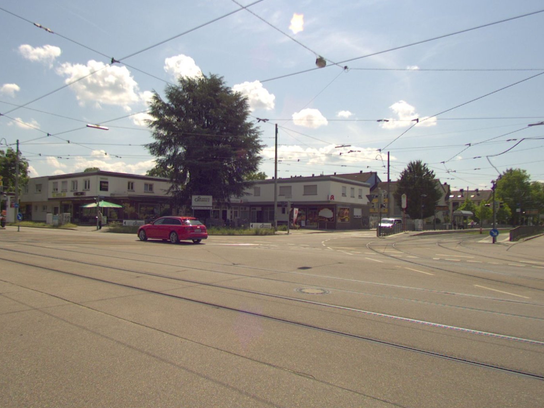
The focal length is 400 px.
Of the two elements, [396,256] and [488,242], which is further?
[488,242]

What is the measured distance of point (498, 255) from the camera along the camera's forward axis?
19.4m

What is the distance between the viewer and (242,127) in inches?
1824

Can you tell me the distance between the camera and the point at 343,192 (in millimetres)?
58400

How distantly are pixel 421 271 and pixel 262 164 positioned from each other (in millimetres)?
34179

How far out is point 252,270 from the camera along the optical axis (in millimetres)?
11544

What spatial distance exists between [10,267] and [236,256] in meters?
7.62

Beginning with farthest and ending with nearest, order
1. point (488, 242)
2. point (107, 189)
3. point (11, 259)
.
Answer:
point (107, 189), point (488, 242), point (11, 259)

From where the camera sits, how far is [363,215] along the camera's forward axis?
210 ft

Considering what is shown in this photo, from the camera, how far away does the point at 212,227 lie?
67.9ft

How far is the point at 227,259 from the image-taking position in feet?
46.8

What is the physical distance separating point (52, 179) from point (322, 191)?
3981 centimetres

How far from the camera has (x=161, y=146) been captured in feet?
147

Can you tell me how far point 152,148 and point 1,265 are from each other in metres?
35.9

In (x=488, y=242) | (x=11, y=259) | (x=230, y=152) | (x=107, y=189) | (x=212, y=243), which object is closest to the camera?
(x=11, y=259)

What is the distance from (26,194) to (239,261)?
62066 millimetres

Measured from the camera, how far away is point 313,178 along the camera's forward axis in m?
55.9

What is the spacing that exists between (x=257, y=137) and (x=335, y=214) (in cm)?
1687

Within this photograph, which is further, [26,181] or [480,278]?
[26,181]

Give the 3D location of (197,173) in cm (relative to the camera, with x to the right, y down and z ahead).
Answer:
(-840, -334, 4404)

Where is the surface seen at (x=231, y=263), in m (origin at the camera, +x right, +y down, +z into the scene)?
(-1.32, 1.89, 12.81)

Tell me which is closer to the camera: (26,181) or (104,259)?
(104,259)

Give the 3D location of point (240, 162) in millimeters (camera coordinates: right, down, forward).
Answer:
(-3630, -4639, 45191)
